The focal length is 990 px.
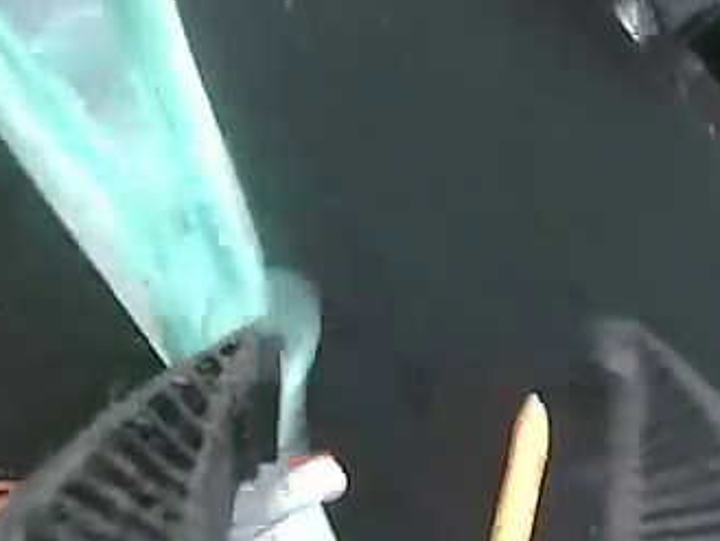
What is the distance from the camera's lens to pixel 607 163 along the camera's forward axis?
0.462m

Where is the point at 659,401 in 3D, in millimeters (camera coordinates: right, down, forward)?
(32, 14, 107)

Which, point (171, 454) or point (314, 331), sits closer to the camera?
point (171, 454)

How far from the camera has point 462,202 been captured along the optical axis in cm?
41.8

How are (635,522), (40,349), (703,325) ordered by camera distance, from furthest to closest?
(703,325), (40,349), (635,522)

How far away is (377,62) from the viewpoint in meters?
0.433

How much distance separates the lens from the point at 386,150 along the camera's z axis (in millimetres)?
414

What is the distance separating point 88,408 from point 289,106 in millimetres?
149

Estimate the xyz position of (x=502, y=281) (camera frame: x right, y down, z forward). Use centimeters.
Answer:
(5.9, 0.4, 40.9)

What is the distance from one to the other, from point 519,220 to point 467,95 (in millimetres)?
64

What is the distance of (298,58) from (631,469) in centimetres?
34.1

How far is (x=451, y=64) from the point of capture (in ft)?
1.477

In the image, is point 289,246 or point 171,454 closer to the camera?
point 171,454

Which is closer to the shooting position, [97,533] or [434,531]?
[97,533]

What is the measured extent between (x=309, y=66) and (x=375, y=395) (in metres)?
0.144

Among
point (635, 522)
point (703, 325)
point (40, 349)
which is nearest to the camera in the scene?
point (635, 522)

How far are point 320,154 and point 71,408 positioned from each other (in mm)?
141

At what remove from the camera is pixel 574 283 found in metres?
0.423

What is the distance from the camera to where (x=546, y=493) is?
37.5 cm

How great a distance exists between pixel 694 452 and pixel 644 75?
431mm

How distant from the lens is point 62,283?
1.109 ft

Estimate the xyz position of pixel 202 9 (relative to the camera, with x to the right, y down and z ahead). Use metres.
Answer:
(-0.066, -0.108, 0.408)

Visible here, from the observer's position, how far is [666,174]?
474 millimetres
